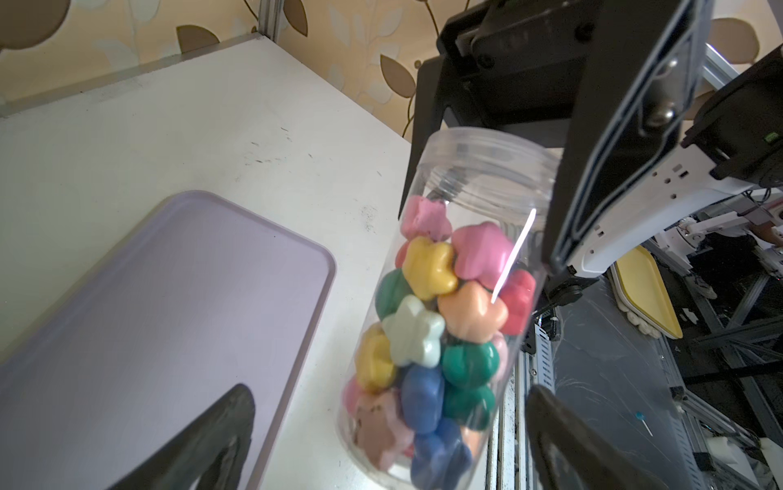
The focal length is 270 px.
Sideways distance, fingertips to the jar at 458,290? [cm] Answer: right by 2.6cm
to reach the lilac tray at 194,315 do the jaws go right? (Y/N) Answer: N
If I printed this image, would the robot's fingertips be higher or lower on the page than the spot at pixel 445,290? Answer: lower
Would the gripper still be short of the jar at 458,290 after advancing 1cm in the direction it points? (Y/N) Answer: Y
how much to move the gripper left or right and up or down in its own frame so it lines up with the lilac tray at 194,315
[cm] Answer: left by 21.1cm; down by 10.9cm
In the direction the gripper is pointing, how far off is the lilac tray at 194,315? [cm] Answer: approximately 16.8cm
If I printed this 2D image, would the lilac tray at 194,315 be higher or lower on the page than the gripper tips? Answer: higher
